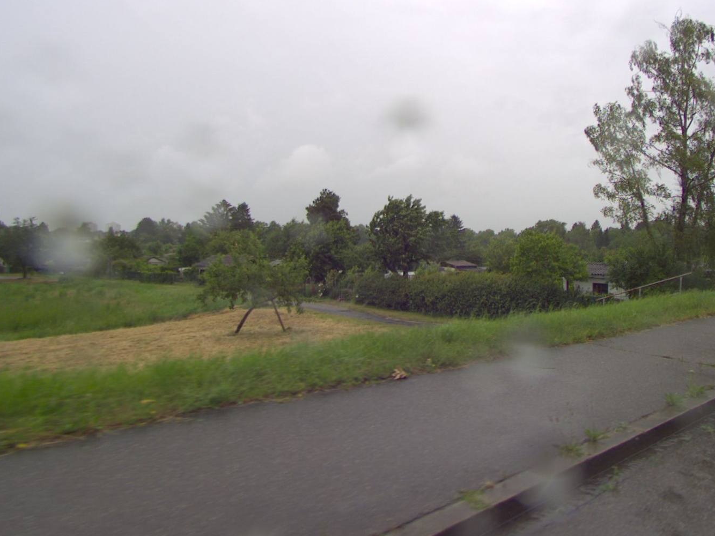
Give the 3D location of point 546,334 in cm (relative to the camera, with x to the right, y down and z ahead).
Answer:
(281, 95, 777)

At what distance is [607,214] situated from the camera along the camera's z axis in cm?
3135

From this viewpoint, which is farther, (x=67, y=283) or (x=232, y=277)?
(x=67, y=283)

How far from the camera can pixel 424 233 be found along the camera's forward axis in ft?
101

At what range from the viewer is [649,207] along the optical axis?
29029mm

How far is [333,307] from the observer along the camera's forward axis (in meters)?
31.5

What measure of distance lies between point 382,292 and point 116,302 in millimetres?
19203

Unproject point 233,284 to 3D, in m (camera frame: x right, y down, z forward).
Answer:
(-4.26, 0.54, 18.60)

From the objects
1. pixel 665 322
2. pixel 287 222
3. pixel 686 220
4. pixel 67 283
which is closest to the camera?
pixel 665 322

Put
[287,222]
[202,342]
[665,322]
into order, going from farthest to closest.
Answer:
1. [287,222]
2. [202,342]
3. [665,322]

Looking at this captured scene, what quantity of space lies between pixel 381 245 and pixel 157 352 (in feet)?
64.9

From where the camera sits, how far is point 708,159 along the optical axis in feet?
81.1

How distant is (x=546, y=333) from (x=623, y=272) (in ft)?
68.4

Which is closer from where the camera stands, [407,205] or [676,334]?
[676,334]

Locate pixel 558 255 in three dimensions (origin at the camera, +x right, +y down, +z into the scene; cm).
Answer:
(832, -49, 2166)

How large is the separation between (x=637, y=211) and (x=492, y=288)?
12558 mm

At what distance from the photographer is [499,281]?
23.4 m

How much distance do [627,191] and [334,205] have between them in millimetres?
44806

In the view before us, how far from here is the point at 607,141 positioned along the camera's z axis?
32.4 m

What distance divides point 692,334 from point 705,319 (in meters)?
2.93

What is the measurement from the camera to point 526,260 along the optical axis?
2307cm

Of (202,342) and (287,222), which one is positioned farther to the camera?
(287,222)

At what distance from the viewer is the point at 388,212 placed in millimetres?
33345
